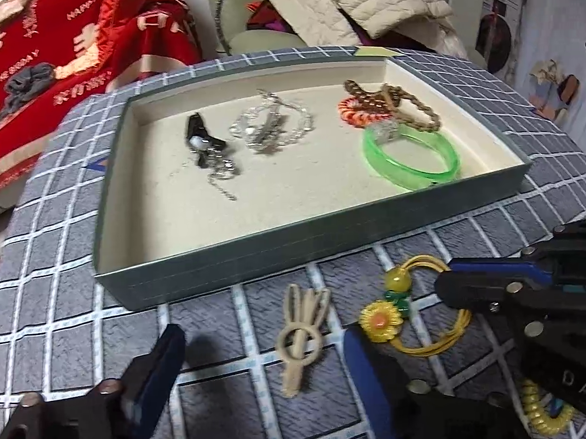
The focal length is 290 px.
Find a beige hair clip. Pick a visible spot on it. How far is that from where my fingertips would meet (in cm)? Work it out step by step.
Where the fingertips would meet: pixel (263, 329), depth ≈ 13.1 cm
Beige hair clip: pixel (301, 346), depth ≈ 12.1 cm
Ahead = object depth - fingertip depth = 12.1 - 13.1 = -1.0 cm
Right of the fingertips ≈ 1.6 cm
Down from the fingertips ≈ 0.5 cm
Total distance = √(ahead² + right² + down²) = √((-1.0)² + 1.6² + 0.5²) = 2.0 cm
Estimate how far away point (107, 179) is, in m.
0.155
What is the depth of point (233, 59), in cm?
35.3
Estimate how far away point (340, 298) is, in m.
0.137
